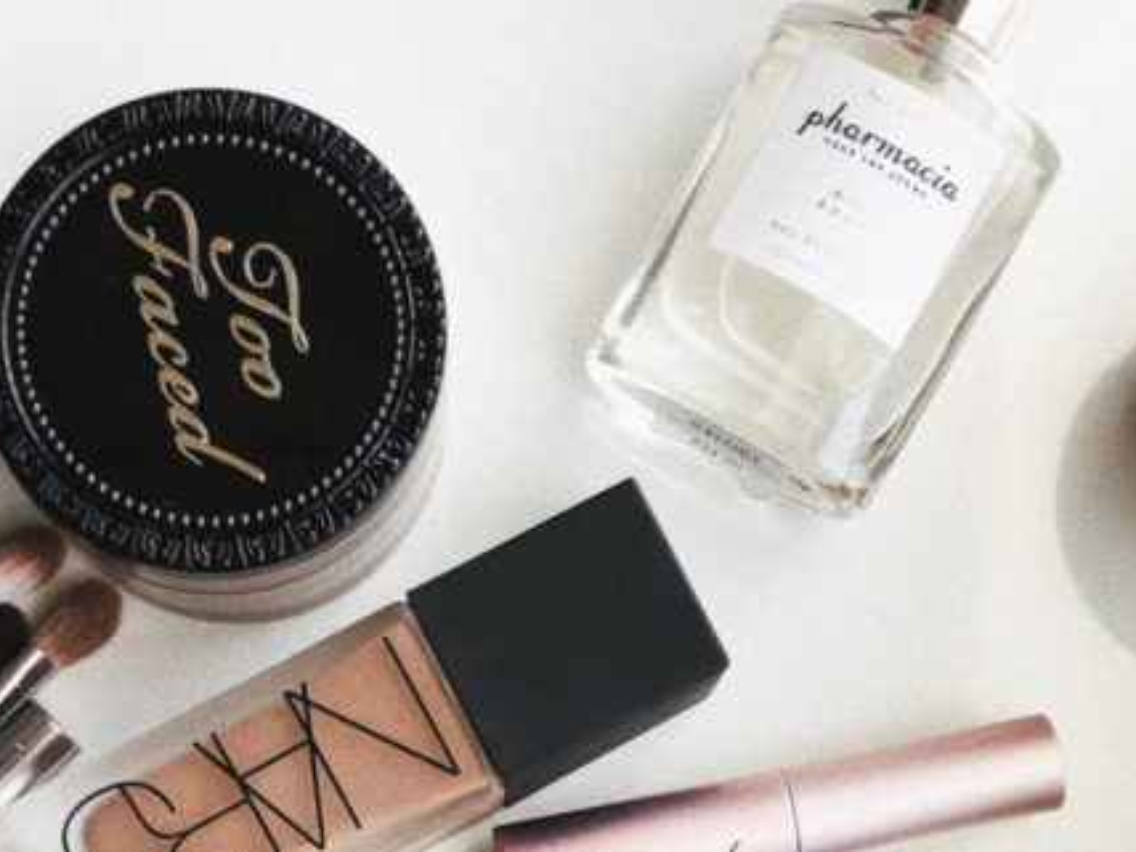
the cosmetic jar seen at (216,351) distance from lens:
32.3 cm
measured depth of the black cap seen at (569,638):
33.1 cm
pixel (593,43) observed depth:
38.0 cm
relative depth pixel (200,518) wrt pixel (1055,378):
-6.0 cm
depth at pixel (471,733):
33.3 cm
